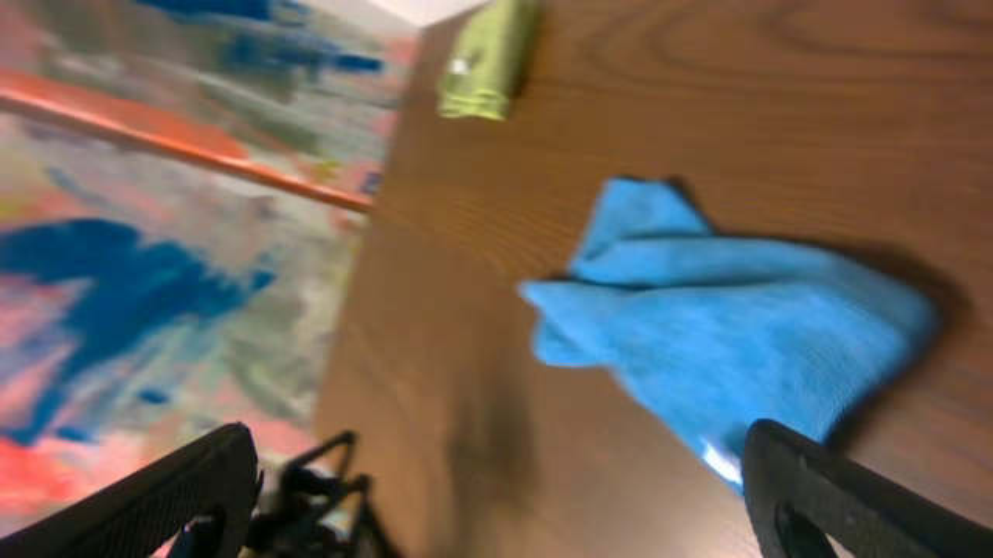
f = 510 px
(1) How far is the cloth at pixel (747, 330) displaced sideways from the gripper fingers?
Solution: 142 mm to the right
(2) How far in the gripper's pointing direction does the cloth at pixel (747, 330) lie beyond the fingertips?
Solution: About 173 mm
